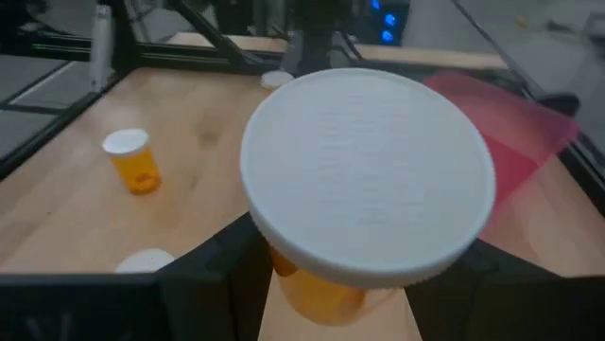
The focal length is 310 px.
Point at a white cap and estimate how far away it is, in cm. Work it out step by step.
Pixel: (369, 176)
Opposite edges: (242, 178), (494, 178)
Size in pixels = 494 − 242 = 252 px
Physical size ≈ 4.5 cm
Distance from the camera = focal length × physical size / size in pixels = 310 × 4.5 / 252 = 5.5 cm
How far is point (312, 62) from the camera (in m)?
0.550
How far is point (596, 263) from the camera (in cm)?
31.3
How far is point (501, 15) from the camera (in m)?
3.600
